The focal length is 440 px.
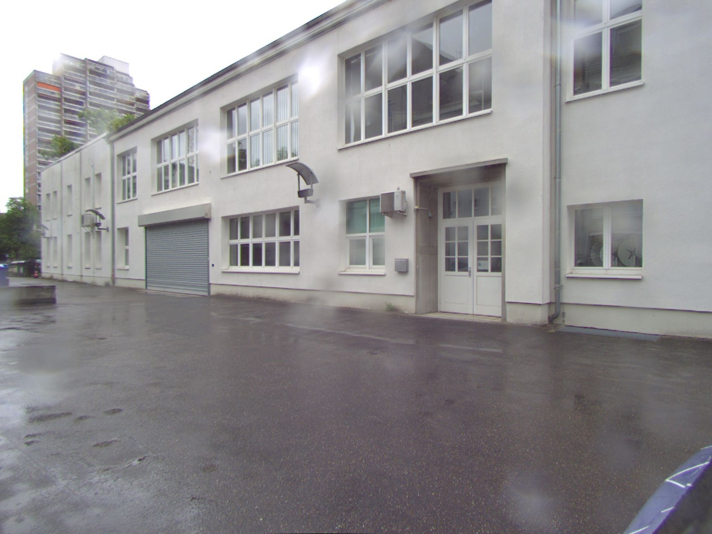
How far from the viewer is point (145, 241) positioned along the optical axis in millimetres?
22294

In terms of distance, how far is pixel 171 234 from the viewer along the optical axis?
802 inches

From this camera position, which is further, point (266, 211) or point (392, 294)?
point (266, 211)

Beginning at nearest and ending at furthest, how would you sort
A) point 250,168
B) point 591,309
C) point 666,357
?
point 666,357 < point 591,309 < point 250,168

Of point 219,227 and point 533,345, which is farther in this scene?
point 219,227

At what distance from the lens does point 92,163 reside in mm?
26972

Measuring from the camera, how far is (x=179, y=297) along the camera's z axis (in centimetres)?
1636

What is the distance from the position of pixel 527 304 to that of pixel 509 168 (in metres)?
2.89

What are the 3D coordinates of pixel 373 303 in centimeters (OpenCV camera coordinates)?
(47, 100, 1254)

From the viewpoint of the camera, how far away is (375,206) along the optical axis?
43.5 ft

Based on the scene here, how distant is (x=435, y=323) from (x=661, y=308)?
165 inches

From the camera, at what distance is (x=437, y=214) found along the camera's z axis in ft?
39.3

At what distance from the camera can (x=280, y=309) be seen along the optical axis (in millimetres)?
12443

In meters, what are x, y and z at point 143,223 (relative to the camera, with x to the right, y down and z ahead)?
(-10.78, -2.12, 21.62)

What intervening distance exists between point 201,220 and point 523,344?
13.9 m

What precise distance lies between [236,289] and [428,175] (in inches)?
358

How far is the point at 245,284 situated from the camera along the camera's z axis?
16.5 meters

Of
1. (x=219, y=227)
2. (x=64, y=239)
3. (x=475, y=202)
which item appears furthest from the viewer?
(x=64, y=239)

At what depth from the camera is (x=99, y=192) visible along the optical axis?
27.1 meters

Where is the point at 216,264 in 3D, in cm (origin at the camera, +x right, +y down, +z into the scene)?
(-575, -9, 1782)

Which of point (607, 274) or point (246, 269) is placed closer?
point (607, 274)

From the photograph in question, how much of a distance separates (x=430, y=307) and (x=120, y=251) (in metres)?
20.7

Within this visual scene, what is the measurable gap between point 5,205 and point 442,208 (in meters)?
91.1
